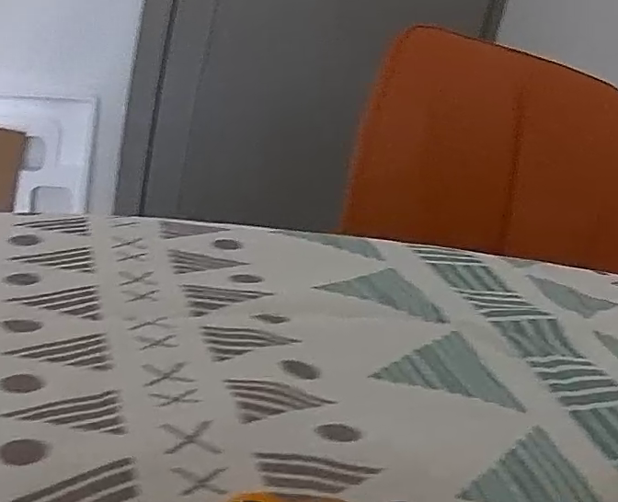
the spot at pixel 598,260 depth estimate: 809 millimeters
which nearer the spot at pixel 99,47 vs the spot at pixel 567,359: The spot at pixel 567,359
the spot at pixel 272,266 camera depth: 411 millimeters
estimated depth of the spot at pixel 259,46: 1578 millimeters
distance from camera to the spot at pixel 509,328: 400 millimeters
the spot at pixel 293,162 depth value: 1709 millimeters
